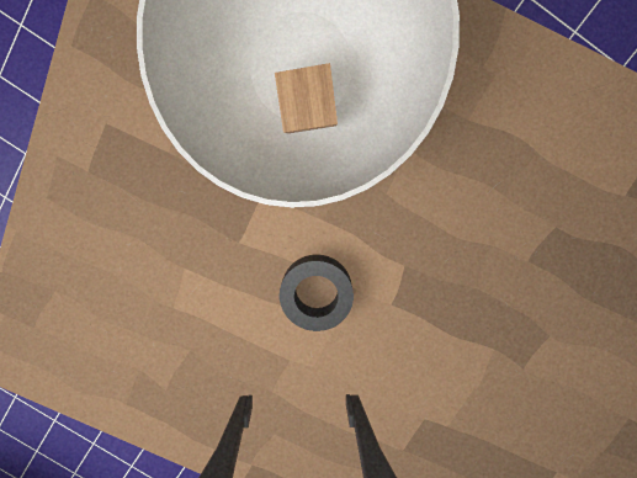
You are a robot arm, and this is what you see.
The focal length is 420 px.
distance camera to the bowl near <288, 22> (mm): 275
d(the bowl near <288, 22>, the block near <306, 99>) (mm): 62
the block near <306, 99> camera distance (mm): 254
true distance point <511, 159> to point <499, 460> (mm): 244
distance from camera to point <221, 312> (mm): 325
